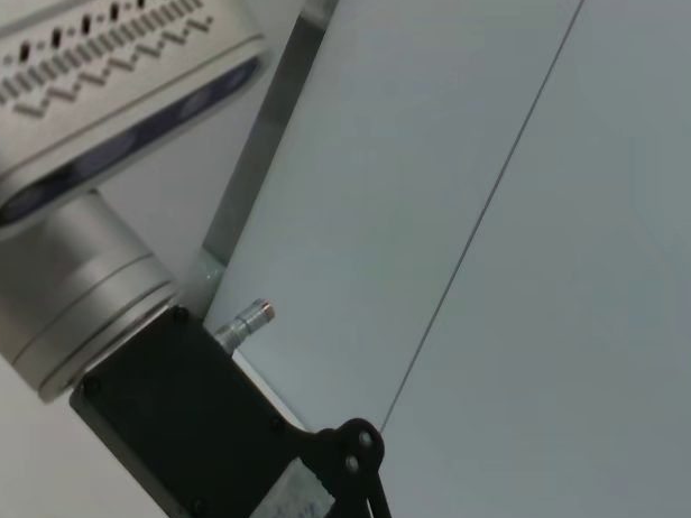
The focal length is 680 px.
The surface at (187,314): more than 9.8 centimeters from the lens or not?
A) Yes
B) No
A
